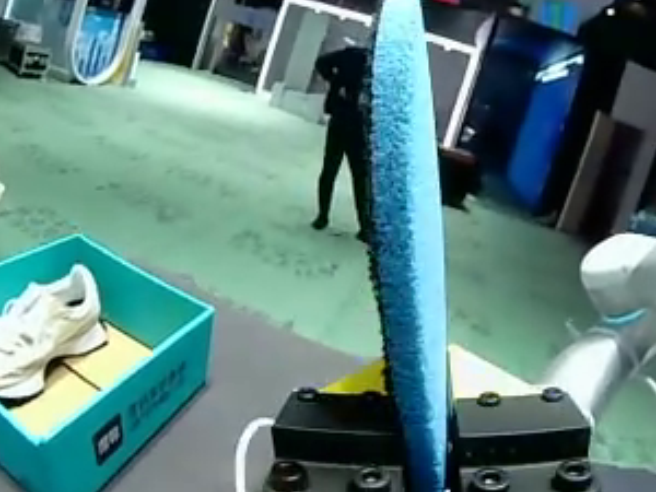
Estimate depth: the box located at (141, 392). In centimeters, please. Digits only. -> 52.2
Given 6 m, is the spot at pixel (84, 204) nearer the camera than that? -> yep
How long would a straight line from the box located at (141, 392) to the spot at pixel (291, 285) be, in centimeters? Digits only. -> 226.2
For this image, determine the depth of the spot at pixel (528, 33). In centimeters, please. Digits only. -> 550.2
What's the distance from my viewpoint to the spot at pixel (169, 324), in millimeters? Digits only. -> 712
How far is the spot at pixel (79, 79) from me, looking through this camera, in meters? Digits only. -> 5.446
